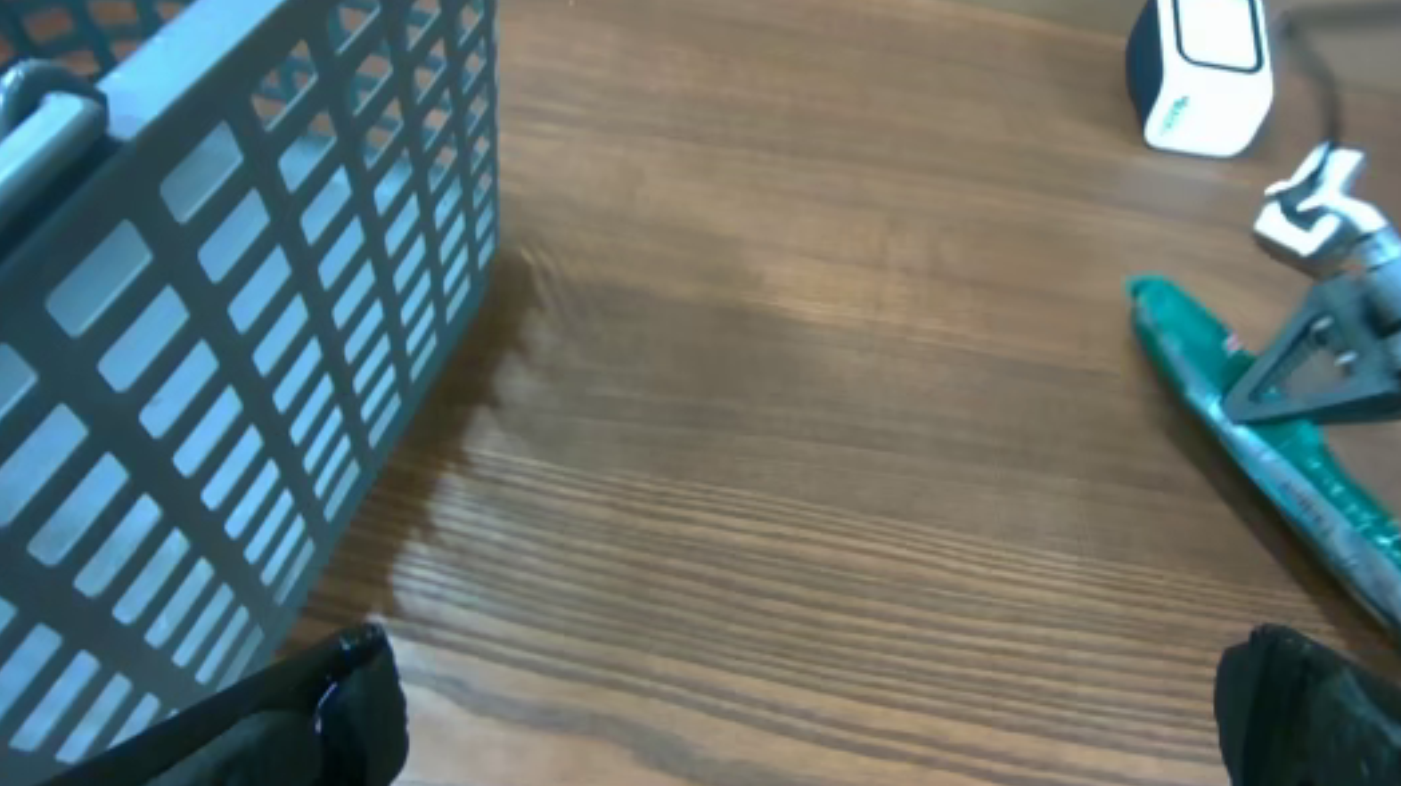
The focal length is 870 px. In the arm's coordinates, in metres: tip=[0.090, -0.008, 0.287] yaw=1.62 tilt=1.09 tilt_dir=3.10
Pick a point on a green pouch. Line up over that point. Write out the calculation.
Green pouch: at (1346, 525)
Where the gripper would land: below the image
Offset right in the image ≈ 0.308 m
Offset up in the image ≈ 0.160 m
Image right, in the arm's axes = (cos(yaw), sin(yaw)) = (cos(1.62), sin(1.62)) = (-0.049, 0.999)
Image up, in the arm's axes = (-sin(yaw), cos(yaw)) = (-0.999, -0.049)
Move = offset right × image right + offset up × image up = 0.308 × (-0.049, 0.999) + 0.160 × (-0.999, -0.049) = (-0.175, 0.300) m
Target = tip + move = (0.090, -0.008) + (-0.175, 0.300) = (-0.085, 0.292) m
Length of the move = √((-0.175)² + 0.300²) = 0.347 m
Lined up to begin with (within 0.02 m)? 0.347 ≥ 0.02, so no
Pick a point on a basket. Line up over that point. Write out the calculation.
Basket: at (236, 169)
Where the gripper would land: below the image
Offset right in the image ≈ -0.142 m
Offset up in the image ≈ 0.143 m
Image right, in the arm's axes = (cos(yaw), sin(yaw)) = (cos(1.62), sin(1.62)) = (-0.049, 0.999)
Image up, in the arm's axes = (-sin(yaw), cos(yaw)) = (-0.999, -0.049)
Move = offset right × image right + offset up × image up = -0.142 × (-0.049, 0.999) + 0.143 × (-0.999, -0.049) = (-0.136, -0.149) m
Target = tip + move = (0.090, -0.008) + (-0.136, -0.149) = (-0.046, -0.157) m
Length of the move = √((-0.136)² + (-0.149)²) = 0.202 m
Lined up to begin with (within 0.02 m)? 0.202 ≥ 0.02, so no
